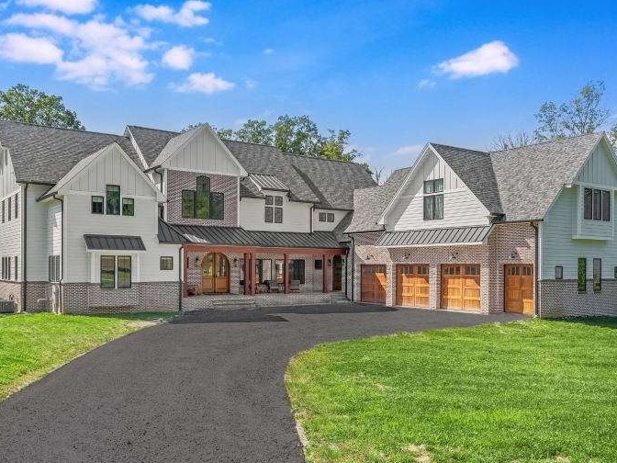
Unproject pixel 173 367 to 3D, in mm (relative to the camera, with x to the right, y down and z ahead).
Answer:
(-2965, 2985, 12866)

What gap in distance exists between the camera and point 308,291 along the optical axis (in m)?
32.8

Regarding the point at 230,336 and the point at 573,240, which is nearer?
the point at 230,336

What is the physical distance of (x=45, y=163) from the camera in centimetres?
2643

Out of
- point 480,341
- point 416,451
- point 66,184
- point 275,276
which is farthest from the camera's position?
point 275,276

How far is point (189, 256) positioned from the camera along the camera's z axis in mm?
28809

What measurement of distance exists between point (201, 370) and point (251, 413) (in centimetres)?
361

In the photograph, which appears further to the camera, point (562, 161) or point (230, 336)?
point (562, 161)

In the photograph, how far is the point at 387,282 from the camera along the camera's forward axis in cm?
2935

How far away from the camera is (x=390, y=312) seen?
25558 mm

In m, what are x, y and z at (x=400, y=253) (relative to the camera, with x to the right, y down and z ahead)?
(4.50, 1.05, 28.56)

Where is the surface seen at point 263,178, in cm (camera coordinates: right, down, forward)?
(-246, -292, 3238)

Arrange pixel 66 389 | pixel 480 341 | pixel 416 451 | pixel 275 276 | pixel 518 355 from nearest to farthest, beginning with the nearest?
pixel 416 451 → pixel 66 389 → pixel 518 355 → pixel 480 341 → pixel 275 276

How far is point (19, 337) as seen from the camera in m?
16.8

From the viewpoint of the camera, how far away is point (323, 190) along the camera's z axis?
115ft

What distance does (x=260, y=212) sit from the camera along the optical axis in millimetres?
31308

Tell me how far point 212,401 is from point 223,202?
20.1 metres

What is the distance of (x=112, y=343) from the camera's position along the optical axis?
640 inches

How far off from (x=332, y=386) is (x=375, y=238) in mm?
19759

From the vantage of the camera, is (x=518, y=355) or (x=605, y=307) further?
(x=605, y=307)

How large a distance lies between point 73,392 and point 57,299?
14.8 meters

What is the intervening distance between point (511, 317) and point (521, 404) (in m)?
15.0

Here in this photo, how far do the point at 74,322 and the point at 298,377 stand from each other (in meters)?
11.6
